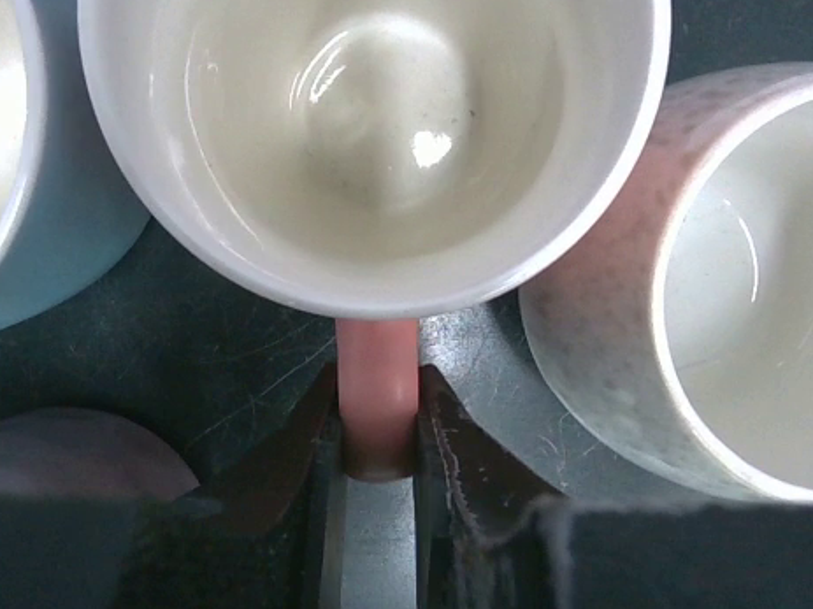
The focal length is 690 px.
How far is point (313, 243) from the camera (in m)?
0.128
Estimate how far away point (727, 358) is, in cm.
19.4
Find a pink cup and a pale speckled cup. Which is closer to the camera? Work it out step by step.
Pink cup: pixel (374, 81), depth ≈ 15.4 cm
Pale speckled cup: pixel (803, 290), depth ≈ 17.8 cm
Compare the depths: 15.4 < 17.8
Answer: pink cup
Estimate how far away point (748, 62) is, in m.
0.199
